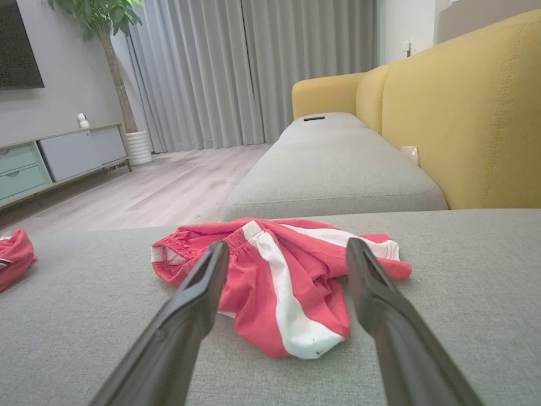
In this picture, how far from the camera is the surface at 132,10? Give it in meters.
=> 3.43 metres.
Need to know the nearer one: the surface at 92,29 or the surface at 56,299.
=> The surface at 56,299.
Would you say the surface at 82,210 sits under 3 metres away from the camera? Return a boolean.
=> True
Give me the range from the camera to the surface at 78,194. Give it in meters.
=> 2.54 metres.
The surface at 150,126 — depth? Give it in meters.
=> 4.24 metres.
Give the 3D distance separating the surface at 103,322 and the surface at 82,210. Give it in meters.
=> 2.14 metres.
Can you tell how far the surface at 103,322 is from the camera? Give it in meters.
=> 0.29 metres.
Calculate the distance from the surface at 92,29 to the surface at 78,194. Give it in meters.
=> 1.81 metres.
